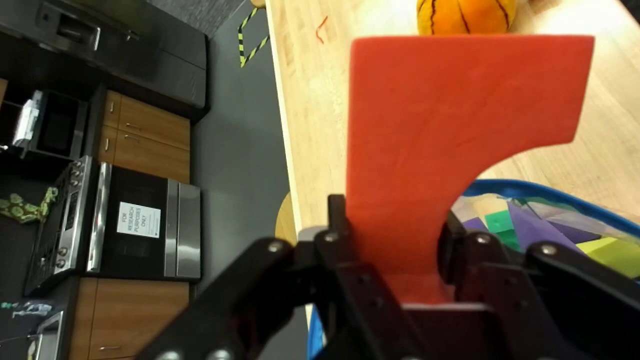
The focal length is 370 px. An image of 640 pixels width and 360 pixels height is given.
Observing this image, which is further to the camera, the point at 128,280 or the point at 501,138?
the point at 128,280

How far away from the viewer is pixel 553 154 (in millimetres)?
456

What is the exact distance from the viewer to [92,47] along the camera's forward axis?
2345 millimetres

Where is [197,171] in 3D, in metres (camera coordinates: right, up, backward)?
(-0.910, 0.062, -2.712)

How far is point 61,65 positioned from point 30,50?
15.9cm

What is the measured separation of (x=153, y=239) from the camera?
7.293 feet

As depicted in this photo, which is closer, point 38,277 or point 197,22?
point 38,277

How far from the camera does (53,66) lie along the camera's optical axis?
229.5 cm

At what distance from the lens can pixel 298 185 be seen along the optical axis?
0.75 metres

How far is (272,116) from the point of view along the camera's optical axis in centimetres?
220.4

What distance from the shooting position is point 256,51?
8.222 ft

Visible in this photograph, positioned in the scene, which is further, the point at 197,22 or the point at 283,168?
the point at 197,22

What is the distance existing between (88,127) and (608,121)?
276.4cm

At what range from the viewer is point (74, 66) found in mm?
2314

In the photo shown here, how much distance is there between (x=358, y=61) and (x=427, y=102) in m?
0.03

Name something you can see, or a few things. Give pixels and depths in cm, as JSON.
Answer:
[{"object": "orange toy", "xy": [425, 114], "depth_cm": 11.7}]

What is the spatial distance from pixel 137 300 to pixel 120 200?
591mm

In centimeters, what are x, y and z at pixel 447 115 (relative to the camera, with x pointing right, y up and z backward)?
(4.1, 2.1, -11.7)
